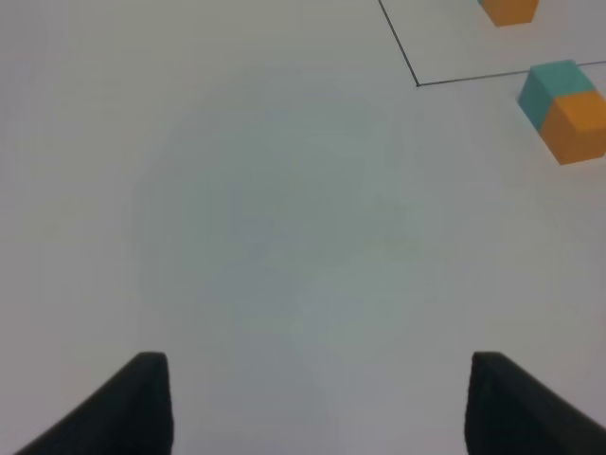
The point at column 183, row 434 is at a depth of 335 millimetres.
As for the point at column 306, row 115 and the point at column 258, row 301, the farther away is the point at column 306, row 115.
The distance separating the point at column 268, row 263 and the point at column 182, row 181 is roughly 107 millimetres.
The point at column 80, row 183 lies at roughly 457 millimetres from the camera.
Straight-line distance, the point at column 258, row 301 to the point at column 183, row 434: 98 millimetres.
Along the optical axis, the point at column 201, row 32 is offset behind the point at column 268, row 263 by 168 millimetres.
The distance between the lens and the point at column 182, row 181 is 461 millimetres.
